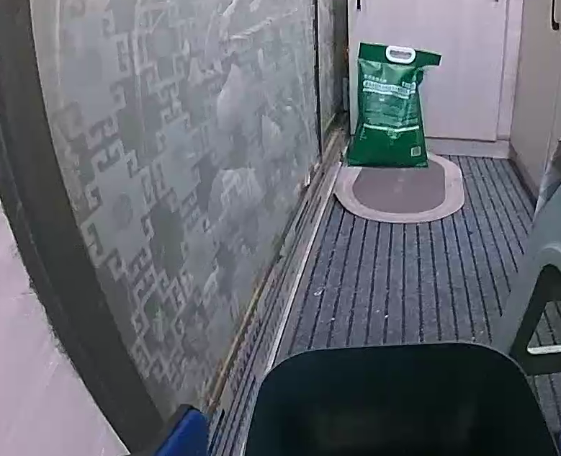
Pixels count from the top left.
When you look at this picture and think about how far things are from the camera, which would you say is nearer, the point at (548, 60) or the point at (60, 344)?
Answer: point at (60, 344)
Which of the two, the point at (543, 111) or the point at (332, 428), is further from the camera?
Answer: point at (543, 111)
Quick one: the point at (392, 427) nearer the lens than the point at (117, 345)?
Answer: No.
